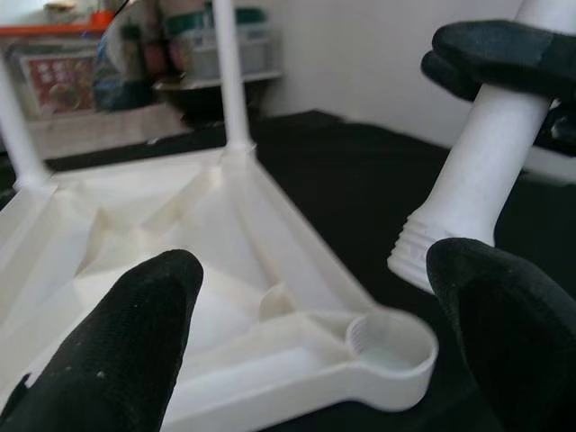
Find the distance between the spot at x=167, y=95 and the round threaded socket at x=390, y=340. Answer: 90.9 centimetres
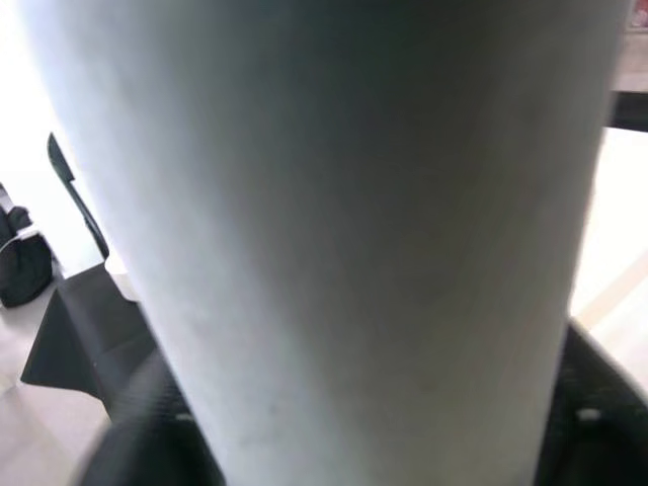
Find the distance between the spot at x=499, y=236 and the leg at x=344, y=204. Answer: 1.9 centimetres
